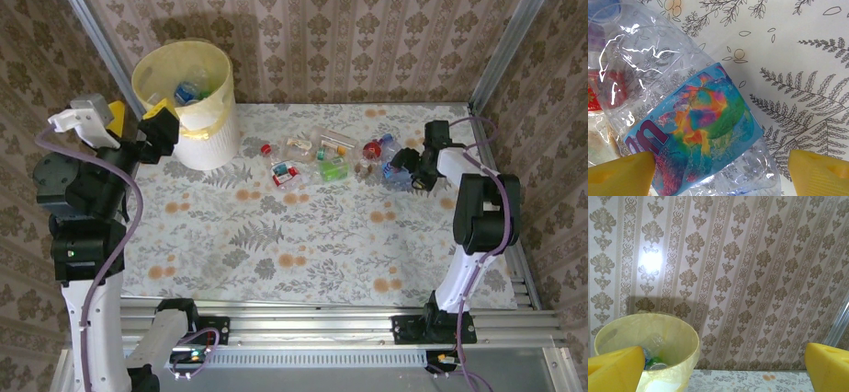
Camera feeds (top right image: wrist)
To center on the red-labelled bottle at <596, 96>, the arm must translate left.
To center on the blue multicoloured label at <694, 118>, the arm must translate left.
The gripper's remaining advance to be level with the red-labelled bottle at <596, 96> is 0.071 meters.
